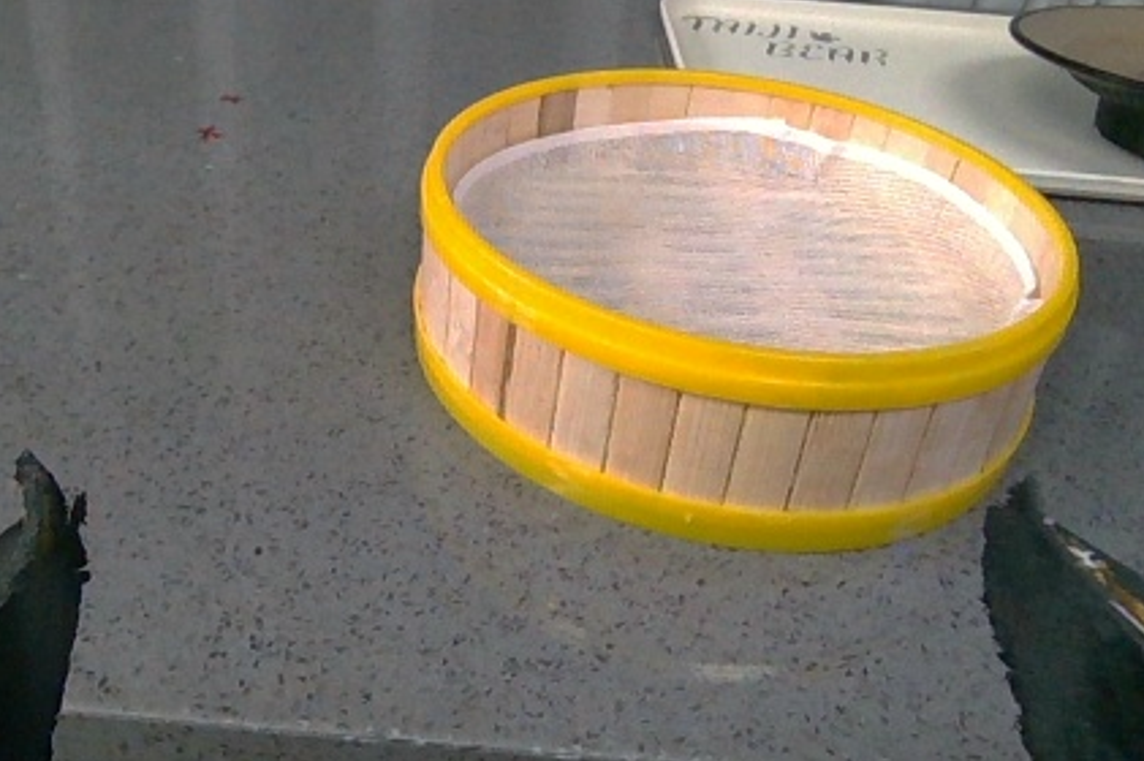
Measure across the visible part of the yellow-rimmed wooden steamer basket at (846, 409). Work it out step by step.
Physical span ≈ 18.6 cm
Edges: (423, 253), (1043, 366)
Span in pixels = √((1043 − 423)² + (366 − 253)²) = 630 px
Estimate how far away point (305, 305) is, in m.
0.41
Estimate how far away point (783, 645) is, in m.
0.28
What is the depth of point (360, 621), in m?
0.28
